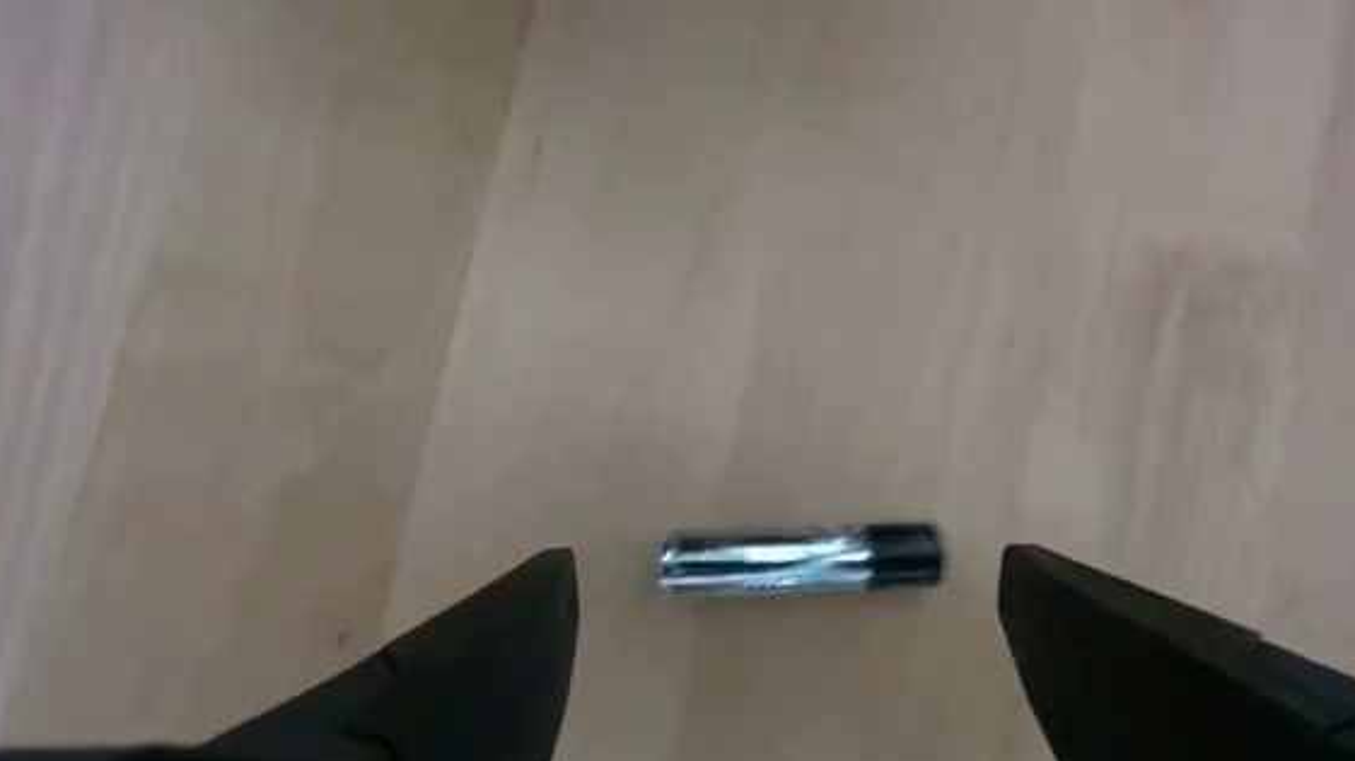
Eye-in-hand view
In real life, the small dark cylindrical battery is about 4.4 centimeters long.
